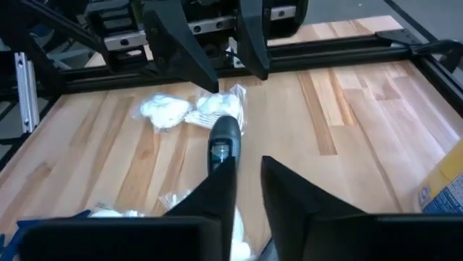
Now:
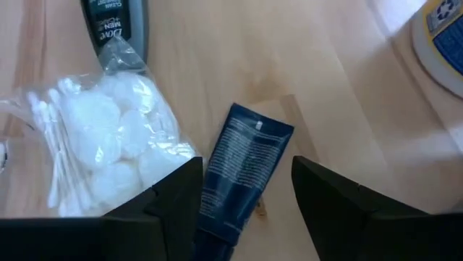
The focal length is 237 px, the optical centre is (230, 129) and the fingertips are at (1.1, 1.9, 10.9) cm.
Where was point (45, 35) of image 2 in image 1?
[183, 160]
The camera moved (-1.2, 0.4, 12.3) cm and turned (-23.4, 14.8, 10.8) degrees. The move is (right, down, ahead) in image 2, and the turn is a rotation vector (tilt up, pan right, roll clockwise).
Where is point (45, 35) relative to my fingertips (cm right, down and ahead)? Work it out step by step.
Match in image 1: (183, 160)
Lens distortion: small
With the camera's turn undone = (183, 160) rotated by (23.4, -14.8, -10.8) degrees = (110, 76)
Shift in x = 110 - 45 = 65 px
Pixels from centre = 110 - 230 = -120 px
Depth = (focal length * move right - pixels from centre * move ahead) / shift = (237 * (-1.2) - (-120) * 12.3) / 65 = (-284.4 - (-1476)) / 65 = 1191.6 / 65 = 18.3 cm
Right of the camera: about -14.4 cm
Down from the camera: about -7.3 cm
Offset = (right, down, depth) - fingertips = (-14.4, -7.3, 18.3) - (1.1, 1.9, 10.9) = (-15.5, -9.2, 7.4) cm
If I closed now, would that point be between the fingertips? no
